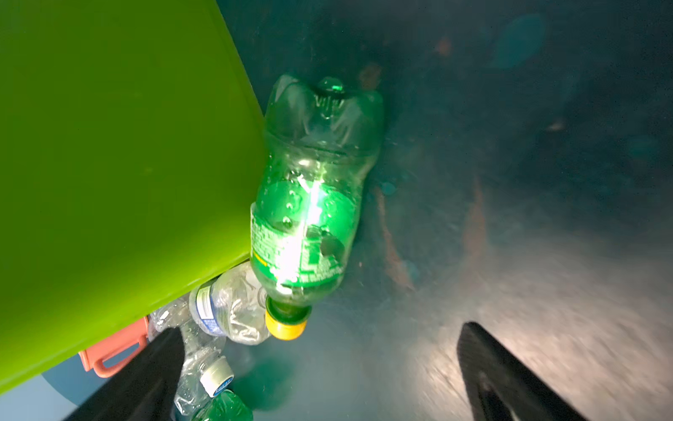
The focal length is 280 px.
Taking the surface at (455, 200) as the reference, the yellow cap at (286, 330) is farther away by 48 millimetres.
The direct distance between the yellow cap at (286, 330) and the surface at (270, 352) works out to 124 millimetres.
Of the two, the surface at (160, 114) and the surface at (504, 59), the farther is the surface at (160, 114).
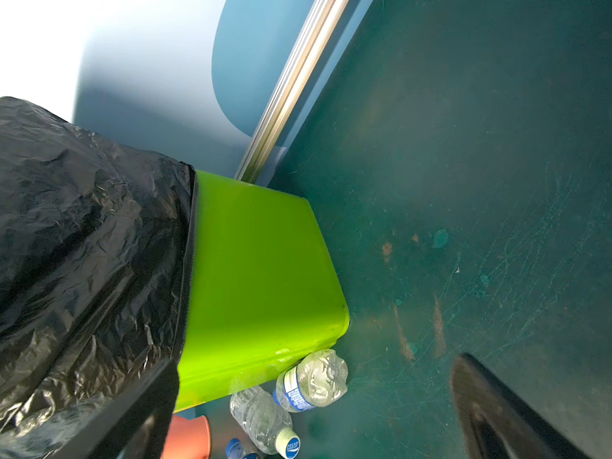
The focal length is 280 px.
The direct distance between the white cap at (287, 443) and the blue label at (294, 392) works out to 91 millimetres.
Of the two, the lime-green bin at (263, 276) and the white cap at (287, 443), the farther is the white cap.
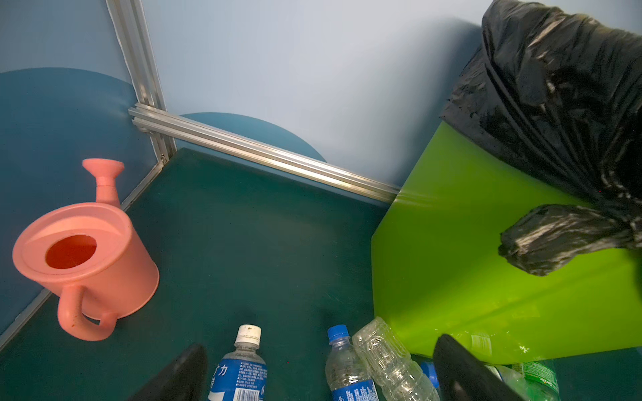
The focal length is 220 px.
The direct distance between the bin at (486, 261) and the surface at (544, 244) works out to 80 millimetres.
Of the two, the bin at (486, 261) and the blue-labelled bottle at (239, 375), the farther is the blue-labelled bottle.
